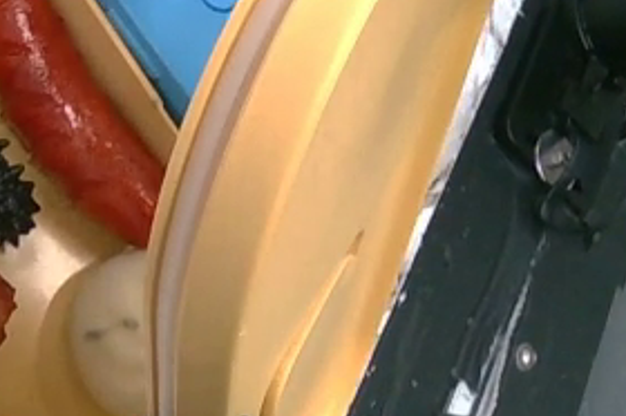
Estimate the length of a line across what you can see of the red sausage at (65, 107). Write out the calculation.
Physical size ≈ 2.8 cm
Endpoints: (21, 137), (97, 86)
Apparent size = √((97 − 21)² + (137 − 86)²) = 92 px
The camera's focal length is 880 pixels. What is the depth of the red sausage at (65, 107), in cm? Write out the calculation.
Distance = focal length × physical size / apparent size = 880 × 2.8 / 92 = 26.8 cm
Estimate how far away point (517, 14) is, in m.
0.424
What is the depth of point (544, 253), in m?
0.419
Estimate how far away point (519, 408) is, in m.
0.403
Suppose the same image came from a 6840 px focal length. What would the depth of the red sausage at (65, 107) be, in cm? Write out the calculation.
Distance = focal length × physical size / apparent size = 6840 × 2.8 / 92 = 208.2 cm
